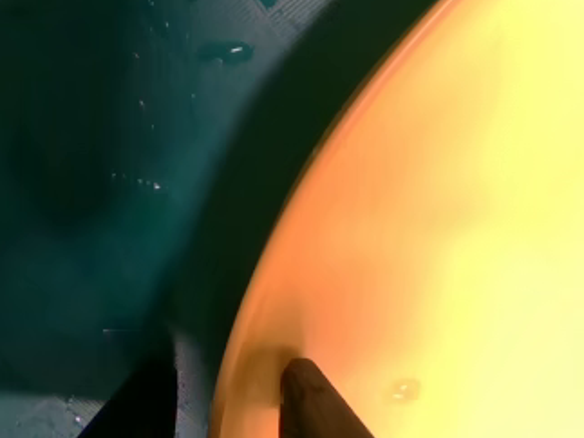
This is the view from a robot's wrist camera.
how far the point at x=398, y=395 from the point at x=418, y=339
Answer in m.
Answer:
roughly 0.01 metres
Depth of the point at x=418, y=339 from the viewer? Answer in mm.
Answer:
roughly 103 millimetres
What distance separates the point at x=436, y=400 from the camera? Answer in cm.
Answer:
roughly 11 centimetres
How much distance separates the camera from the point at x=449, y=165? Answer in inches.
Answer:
roughly 4 inches
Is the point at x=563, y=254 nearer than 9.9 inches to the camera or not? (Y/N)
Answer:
Y
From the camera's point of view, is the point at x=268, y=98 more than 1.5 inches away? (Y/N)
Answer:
Y
